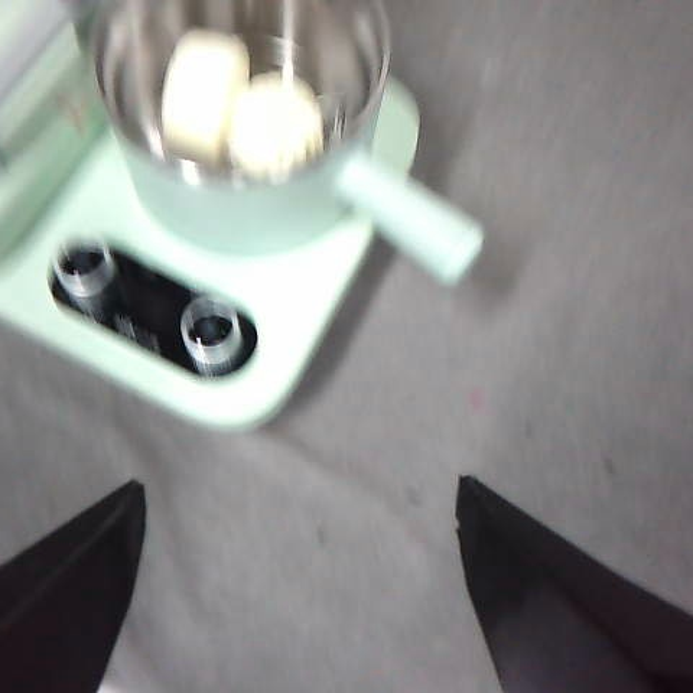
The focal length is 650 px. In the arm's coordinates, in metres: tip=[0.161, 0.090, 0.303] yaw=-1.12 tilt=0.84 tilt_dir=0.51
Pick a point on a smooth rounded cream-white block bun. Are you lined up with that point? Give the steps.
Smooth rounded cream-white block bun: at (207, 78)
Spot straight below the gripper: (325, 618)
Offset right in the picture: about -0.062 m
Offset up in the picture: about 0.263 m
Picture right, in the arm's axes = (cos(yaw), sin(yaw)) = (cos(-1.12), sin(-1.12)) = (0.436, -0.900)
Picture up, in the arm's axes = (-sin(yaw), cos(yaw)) = (0.900, 0.436)
Move = offset right * picture right + offset up * picture up = -0.062 * (0.436, -0.900) + 0.263 * (0.900, 0.436) = (0.210, 0.170) m
Goal = tip + move = (0.161, 0.090) + (0.210, 0.170) = (0.371, 0.260) m
Distance to move = sqrt(0.210^2 + 0.170^2) = 0.270 m
Lined up (within 0.02 m)? 0.270 >= 0.02, so no
